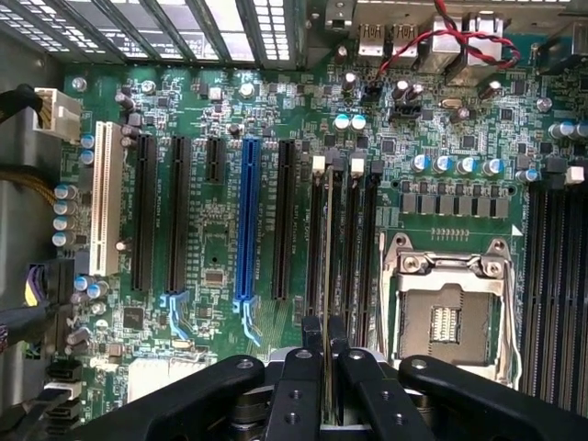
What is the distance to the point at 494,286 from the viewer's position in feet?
0.65

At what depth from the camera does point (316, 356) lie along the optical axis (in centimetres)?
11.3

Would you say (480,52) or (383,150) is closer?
(480,52)

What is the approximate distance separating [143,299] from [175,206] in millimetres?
59

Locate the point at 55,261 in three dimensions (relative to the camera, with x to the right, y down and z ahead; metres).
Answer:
(-0.134, 0.021, 0.202)

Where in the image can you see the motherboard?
(211, 276)

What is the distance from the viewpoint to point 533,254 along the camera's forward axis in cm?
20.0

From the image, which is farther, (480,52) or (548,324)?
(548,324)

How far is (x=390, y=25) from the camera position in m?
0.19

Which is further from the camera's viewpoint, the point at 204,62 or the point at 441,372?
the point at 204,62

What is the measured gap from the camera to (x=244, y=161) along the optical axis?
0.20 meters

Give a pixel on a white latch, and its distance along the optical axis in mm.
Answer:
(319, 164), 190 mm

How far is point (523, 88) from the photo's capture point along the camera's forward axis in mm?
203

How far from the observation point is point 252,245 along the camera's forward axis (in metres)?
0.20

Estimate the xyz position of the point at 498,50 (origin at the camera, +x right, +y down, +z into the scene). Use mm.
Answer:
(101, -85, 176)

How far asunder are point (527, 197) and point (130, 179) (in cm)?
23.0

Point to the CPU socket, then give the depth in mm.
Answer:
(447, 304), 204 mm

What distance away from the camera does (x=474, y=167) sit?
0.650 ft

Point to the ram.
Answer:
[328,247]

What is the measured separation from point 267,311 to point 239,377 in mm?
114

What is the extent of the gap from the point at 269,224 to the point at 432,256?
0.09 meters
